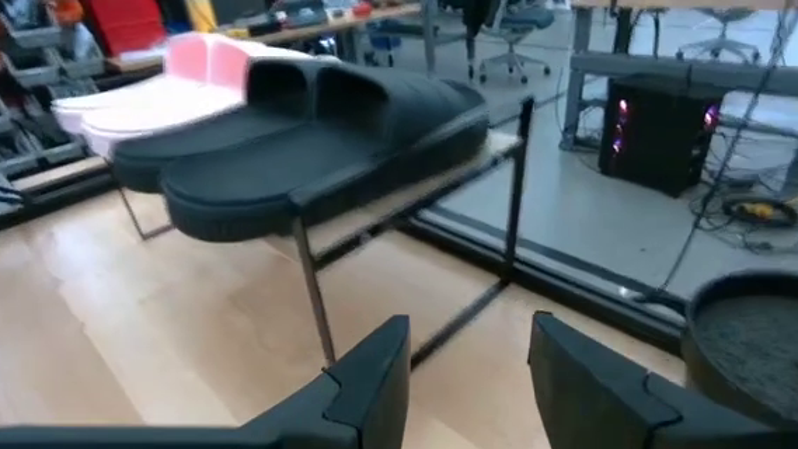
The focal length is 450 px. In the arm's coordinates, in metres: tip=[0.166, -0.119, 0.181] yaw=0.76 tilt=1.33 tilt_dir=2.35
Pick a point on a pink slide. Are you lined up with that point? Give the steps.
Pink slide: pixel (115, 124)
Spot straight below the gripper: below the picture
Offset right in the picture ≈ -0.241 m
Offset up in the picture ≈ 0.249 m
Picture right, in the arm's axes = (cos(yaw), sin(yaw)) = (cos(0.76), sin(0.76)) = (0.725, 0.689)
Picture up, in the arm's axes = (-sin(yaw), cos(yaw)) = (-0.689, 0.725)
Move = offset right × picture right + offset up × picture up = -0.241 × (0.725, 0.689) + 0.249 × (-0.689, 0.725) = (-0.346, 0.014) m
Target = tip + move = (0.166, -0.119) + (-0.346, 0.014) = (-0.180, -0.105) m
Distance to move = √((-0.346)² + 0.014²) = 0.346 m
Lined up (within 0.02 m)? 0.346 ≥ 0.02, so no
